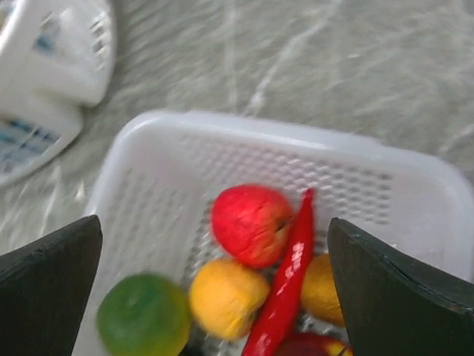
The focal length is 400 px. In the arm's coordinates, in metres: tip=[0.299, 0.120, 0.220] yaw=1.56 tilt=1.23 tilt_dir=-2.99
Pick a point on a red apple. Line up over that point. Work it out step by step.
Red apple: at (251, 216)
Where the gripper would land: (319, 269)
Gap right in the image ≈ -0.042 m
Gap up in the image ≈ 0.039 m
Image right, in the arm's axes = (cos(yaw), sin(yaw)) = (cos(1.56), sin(1.56)) = (0.011, 1.000)
Image up, in the arm's axes = (-sin(yaw), cos(yaw)) = (-1.000, 0.011)
Move = gap right × image right + gap up × image up = -0.042 × (0.011, 1.000) + 0.039 × (-1.000, 0.011) = (-0.039, -0.042) m
New position = tip + move = (0.299, 0.120) + (-0.039, -0.042) = (0.260, 0.078) m
Length of the move = √((-0.039)² + (-0.042)²) = 0.057 m
Lined up before the move (within 0.02 m)? 0.057 ≥ 0.02, so no
